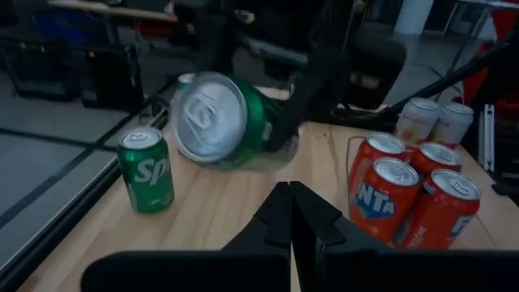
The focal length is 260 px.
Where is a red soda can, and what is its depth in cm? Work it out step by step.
Pixel: (381, 145)
Endpoints: (347, 183), (396, 138)
Size in the image = √((396 - 347)² + (183 - 138)²) = 67 px
Real size ≈ 10.0 cm
Distance = focal length × real size / size in the image = 260 × 10.0 / 67 = 38.8 cm
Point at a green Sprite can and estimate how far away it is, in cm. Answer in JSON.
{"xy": [225, 114], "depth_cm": 15.6}
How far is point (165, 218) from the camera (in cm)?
39.4
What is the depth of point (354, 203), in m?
0.372
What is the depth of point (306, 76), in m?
0.179
